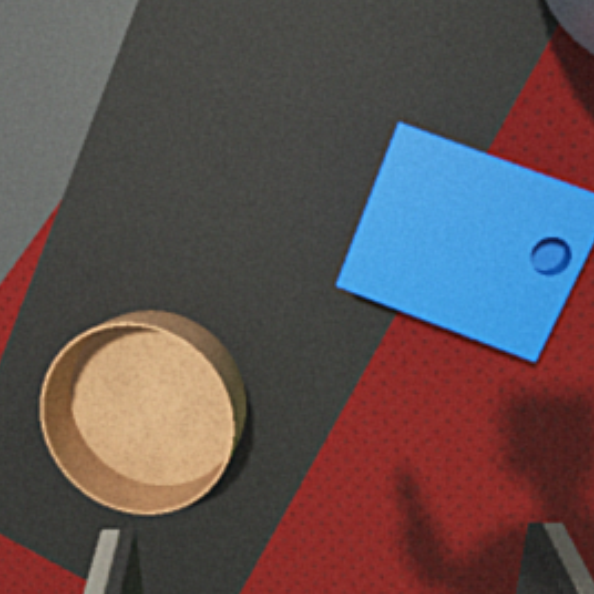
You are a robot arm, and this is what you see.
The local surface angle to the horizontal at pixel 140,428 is 0°.
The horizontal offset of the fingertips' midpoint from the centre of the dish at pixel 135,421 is 16 centimeters.
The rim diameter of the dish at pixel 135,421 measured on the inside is 11 centimeters.
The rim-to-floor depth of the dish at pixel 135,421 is 4 centimeters.
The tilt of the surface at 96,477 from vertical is 2°.
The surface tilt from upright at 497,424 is 90°.
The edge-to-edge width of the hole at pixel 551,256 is 2 centimeters.
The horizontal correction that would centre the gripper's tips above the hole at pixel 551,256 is 8 centimeters.
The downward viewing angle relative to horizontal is 77°.
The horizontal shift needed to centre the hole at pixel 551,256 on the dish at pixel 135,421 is 24 centimeters.
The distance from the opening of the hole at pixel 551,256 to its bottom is 2 centimeters.
